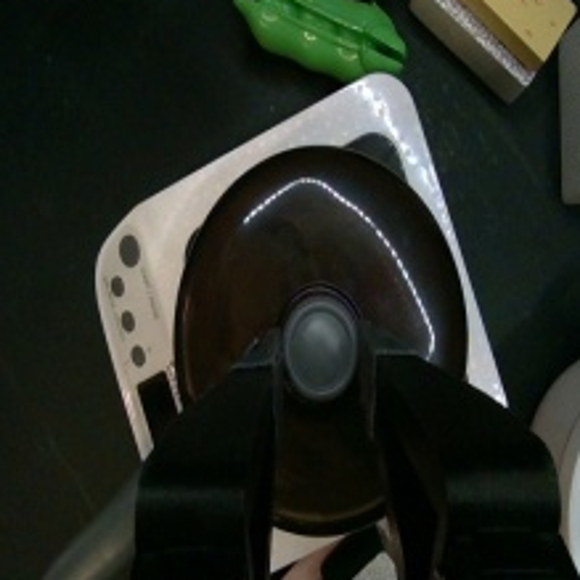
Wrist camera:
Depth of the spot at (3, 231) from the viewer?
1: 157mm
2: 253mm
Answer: 2
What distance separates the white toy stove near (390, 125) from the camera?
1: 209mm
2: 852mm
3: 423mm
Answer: 1
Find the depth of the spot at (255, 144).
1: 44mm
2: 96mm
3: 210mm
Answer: 3
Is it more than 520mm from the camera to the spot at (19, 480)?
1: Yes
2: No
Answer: 2
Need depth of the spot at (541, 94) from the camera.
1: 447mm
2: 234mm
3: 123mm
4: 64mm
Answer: 2
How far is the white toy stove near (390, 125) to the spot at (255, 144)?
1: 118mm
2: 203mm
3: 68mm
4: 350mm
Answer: 3
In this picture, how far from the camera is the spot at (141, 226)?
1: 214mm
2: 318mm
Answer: 1
